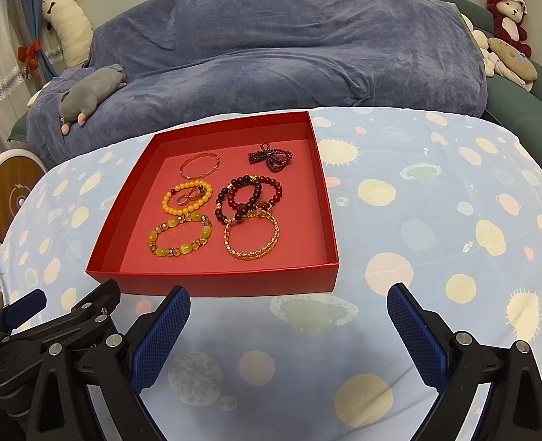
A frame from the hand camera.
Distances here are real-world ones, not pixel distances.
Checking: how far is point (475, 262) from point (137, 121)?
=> About 1.058 metres
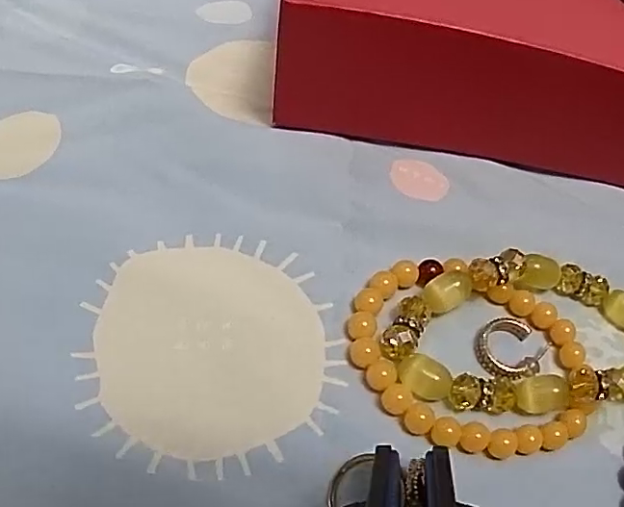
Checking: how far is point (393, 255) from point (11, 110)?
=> About 0.148 metres
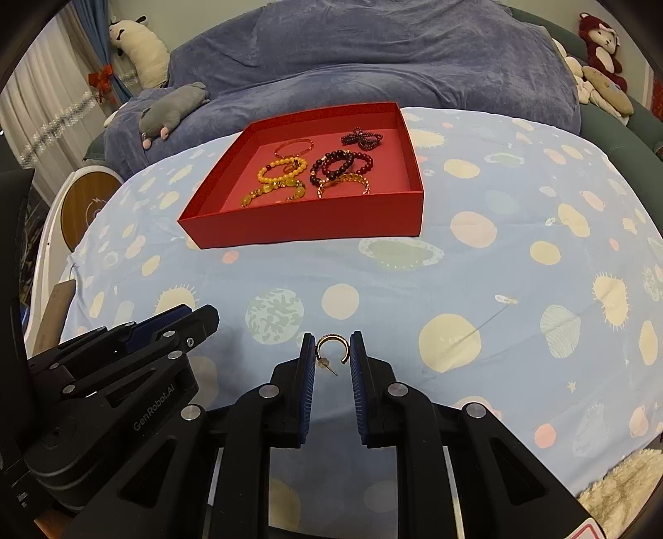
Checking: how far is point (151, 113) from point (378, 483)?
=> About 1.431 metres
